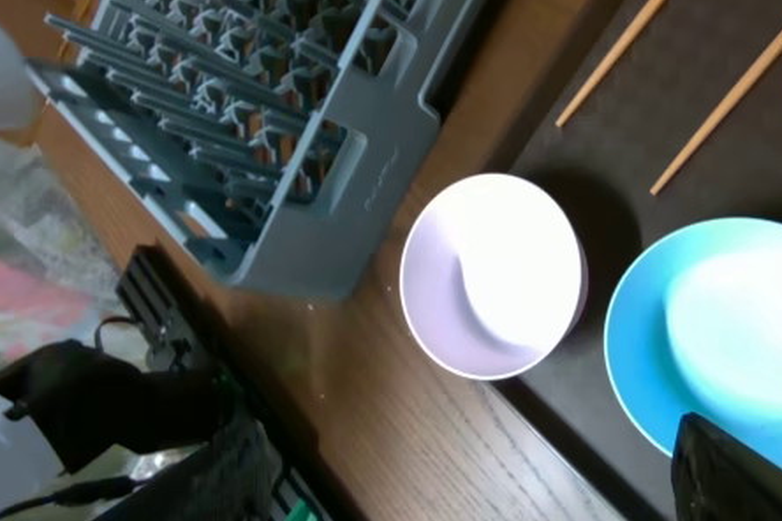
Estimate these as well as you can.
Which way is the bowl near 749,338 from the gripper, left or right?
right
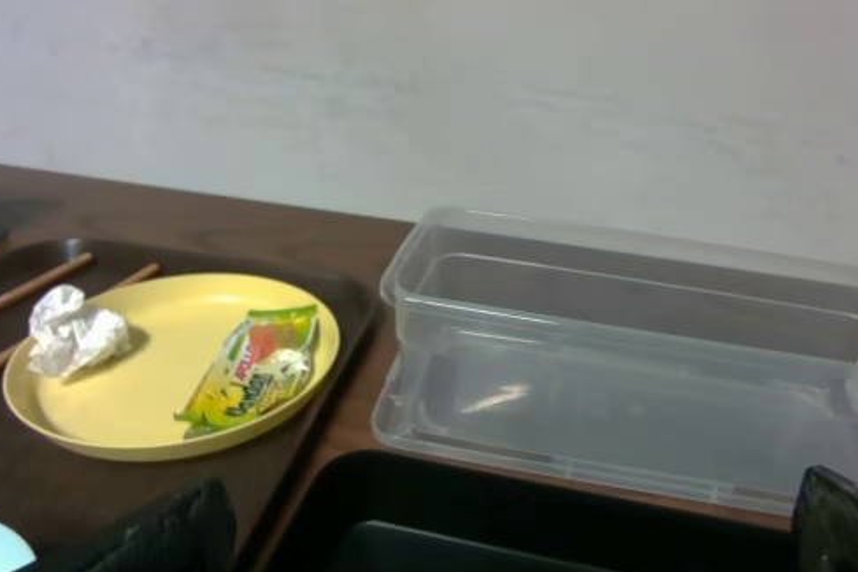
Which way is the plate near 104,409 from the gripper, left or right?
left
